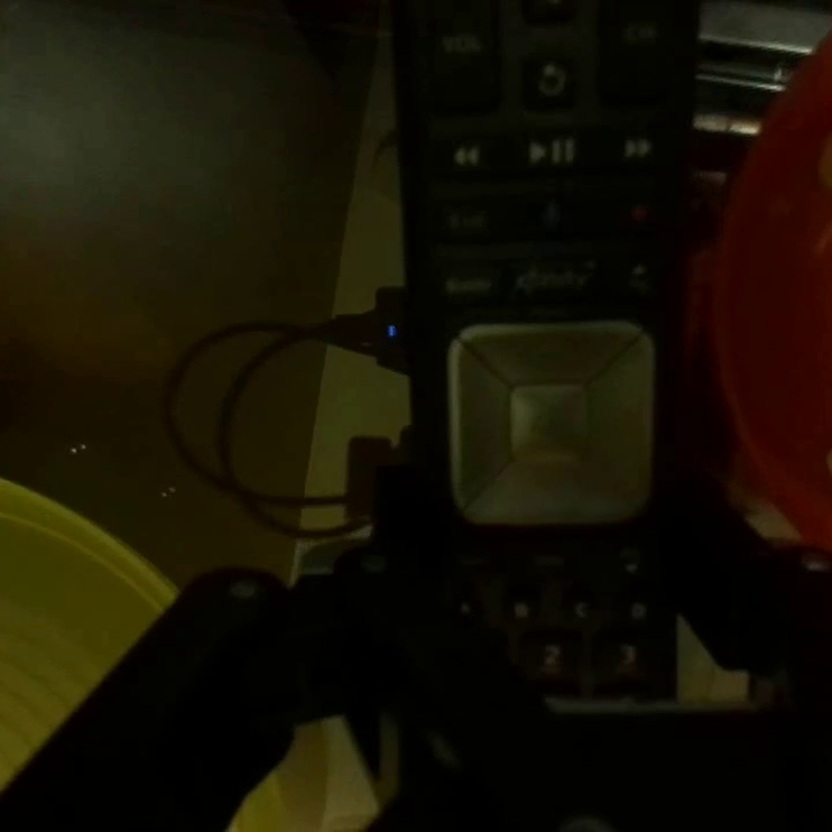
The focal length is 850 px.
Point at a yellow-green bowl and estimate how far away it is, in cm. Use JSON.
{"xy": [10, 577], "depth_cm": 20.0}
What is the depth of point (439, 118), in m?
0.133
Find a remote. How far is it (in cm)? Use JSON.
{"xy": [551, 422], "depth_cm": 14.2}
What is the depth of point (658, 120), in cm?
13.2
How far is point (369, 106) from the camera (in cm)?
27.0
